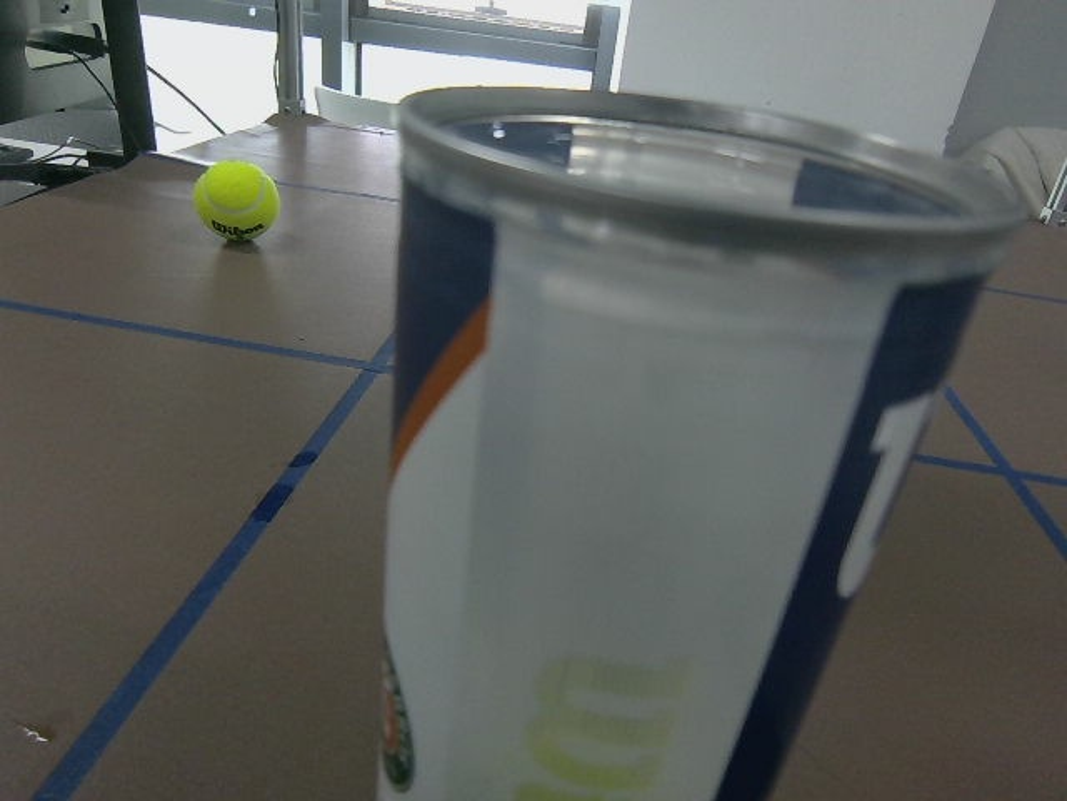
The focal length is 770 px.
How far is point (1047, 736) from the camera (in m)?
0.297
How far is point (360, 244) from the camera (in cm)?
70.9
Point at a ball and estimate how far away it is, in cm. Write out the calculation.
Pixel: (235, 196)
Edge pixels: (203, 222), (268, 178)
Apparent size = √((268 − 203)² + (222 − 178)²) = 78 px
Physical size ≈ 6.5 cm
Distance = focal length × physical size ÷ apparent size = 770 × 6.5 ÷ 78 = 64.2 cm
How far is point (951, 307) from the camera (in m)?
0.156
